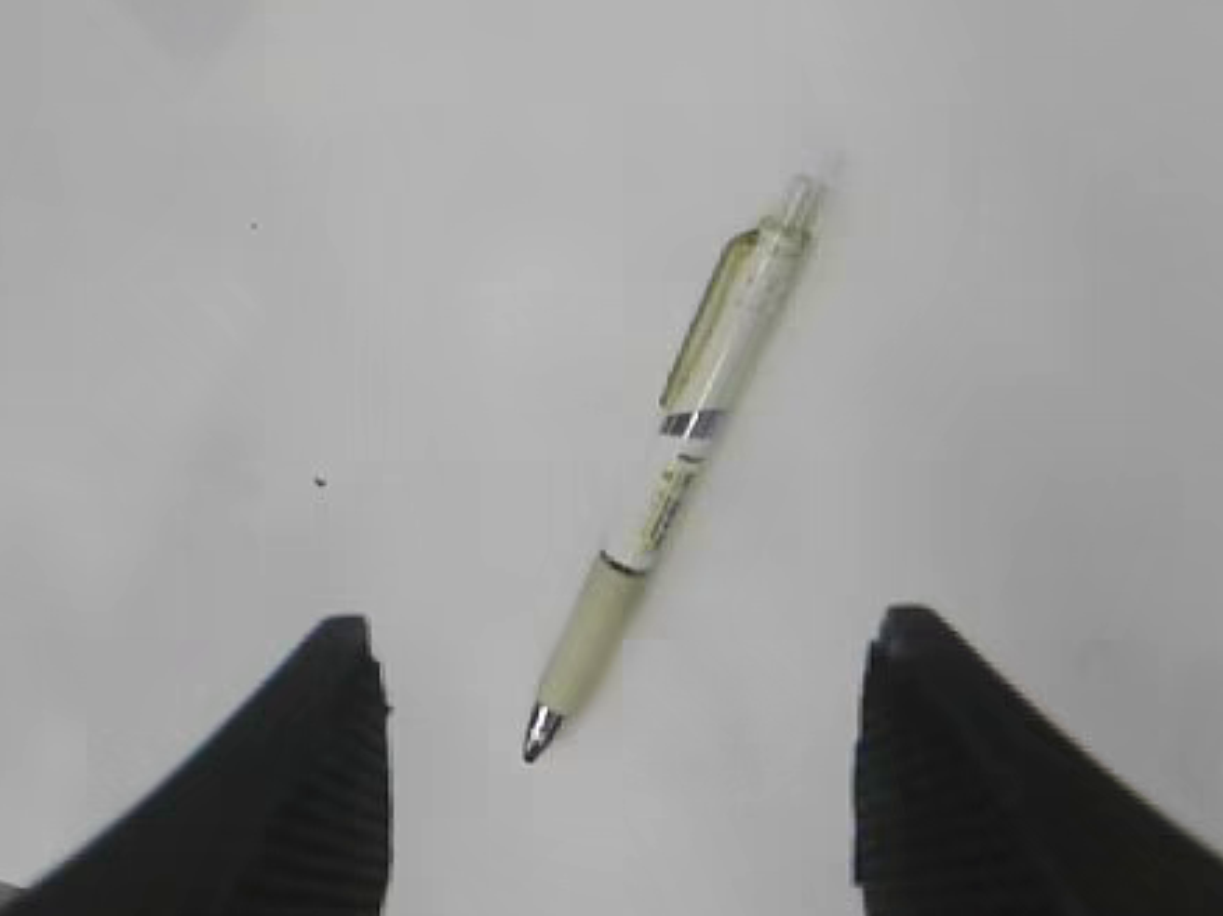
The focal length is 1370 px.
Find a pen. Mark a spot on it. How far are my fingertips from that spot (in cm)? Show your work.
Where the fingertips would meet: pixel (614, 650), depth ≈ 12.1 cm
Pen: pixel (674, 464), depth ≈ 29.7 cm
Forward = object depth − fingertip depth = 29.7 − 12.1 = 17.6 cm
Right of the fingertips ≈ 1.1 cm
Down from the fingertips ≈ -0.3 cm
Total distance = √(forward² + right² + down²) = √(17.6² + 1.1² + (-0.3)²) = 17.6 cm
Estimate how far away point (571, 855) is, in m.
0.325
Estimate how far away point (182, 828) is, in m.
0.084
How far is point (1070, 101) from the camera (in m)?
0.272
